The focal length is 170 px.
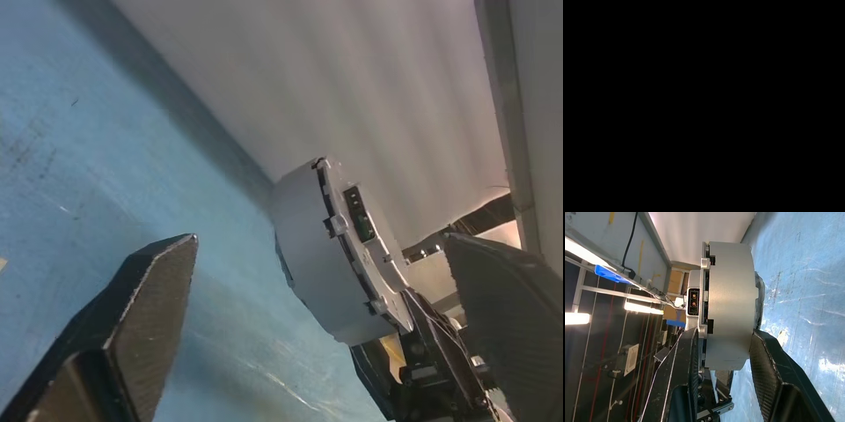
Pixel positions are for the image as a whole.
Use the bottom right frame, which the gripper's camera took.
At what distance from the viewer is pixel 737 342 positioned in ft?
0.311

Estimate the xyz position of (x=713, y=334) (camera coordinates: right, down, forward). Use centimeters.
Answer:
(0.6, 0.9, 9.3)

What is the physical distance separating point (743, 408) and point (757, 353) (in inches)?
12.83

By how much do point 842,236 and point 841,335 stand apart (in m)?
0.112

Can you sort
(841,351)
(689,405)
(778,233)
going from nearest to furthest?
(689,405)
(841,351)
(778,233)

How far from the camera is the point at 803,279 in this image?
0.245m

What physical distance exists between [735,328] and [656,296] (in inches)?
42.79

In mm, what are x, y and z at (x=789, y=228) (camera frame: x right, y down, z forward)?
(167, -170, 326)

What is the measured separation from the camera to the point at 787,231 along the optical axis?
1.093 feet

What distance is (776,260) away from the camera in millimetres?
359

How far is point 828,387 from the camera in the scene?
6.39 inches

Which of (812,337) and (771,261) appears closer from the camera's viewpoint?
(812,337)

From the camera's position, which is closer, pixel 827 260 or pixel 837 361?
pixel 837 361

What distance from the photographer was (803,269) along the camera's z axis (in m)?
0.249

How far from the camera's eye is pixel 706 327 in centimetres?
9.3

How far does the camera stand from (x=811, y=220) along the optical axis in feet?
0.833

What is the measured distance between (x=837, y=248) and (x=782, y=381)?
8.05 inches
